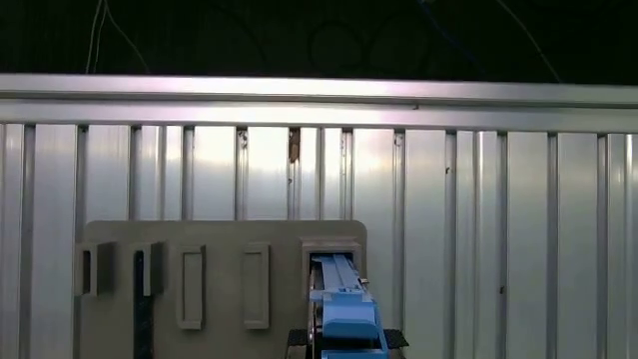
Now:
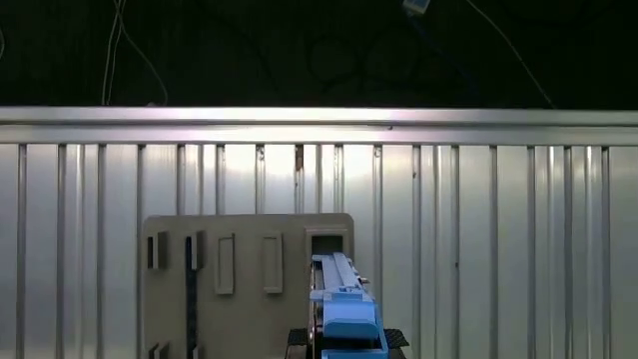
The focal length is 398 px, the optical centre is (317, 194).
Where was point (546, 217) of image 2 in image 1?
[622, 228]
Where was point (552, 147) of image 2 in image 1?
[630, 135]
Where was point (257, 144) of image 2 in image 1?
[238, 126]
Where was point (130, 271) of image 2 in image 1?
[65, 295]
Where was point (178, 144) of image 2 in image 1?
[132, 125]
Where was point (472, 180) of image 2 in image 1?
[525, 177]
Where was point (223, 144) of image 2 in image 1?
[192, 126]
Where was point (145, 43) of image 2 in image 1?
[131, 29]
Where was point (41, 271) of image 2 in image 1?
out of view
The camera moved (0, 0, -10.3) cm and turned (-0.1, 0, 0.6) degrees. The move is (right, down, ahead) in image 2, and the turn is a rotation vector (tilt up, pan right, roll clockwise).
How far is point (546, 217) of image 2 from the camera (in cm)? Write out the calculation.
In image 1: (622, 228)
Lens distortion: small
With the camera's turn undone = (622, 228) rotated by (0.1, 0, -0.6) degrees = (622, 224)
Parallax in x = 622 - 546 = 76 px
Pixels from centre = 622 - 317 = 305 px
Depth = (focal length * move right - pixels from centre * move ahead) / parallax = (398 * 0 - 305 * (-10.3)) / 76 = (0 - (-3141.5)) / 76 = 3141.5 / 76 = 41.3 cm
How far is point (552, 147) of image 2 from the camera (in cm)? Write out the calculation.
In image 1: (630, 135)
Lens distortion: small
With the camera's turn undone = (630, 135) rotated by (0.1, 0, -0.6) degrees = (629, 131)
Parallax in x = 629 - 552 = 77 px
Pixels from centre = 629 - 317 = 312 px
Depth = (focal length * move right - pixels from centre * move ahead) / parallax = (398 * 0 - 312 * (-10.3)) / 77 = (0 - (-3213.6)) / 77 = 3213.6 / 77 = 41.7 cm
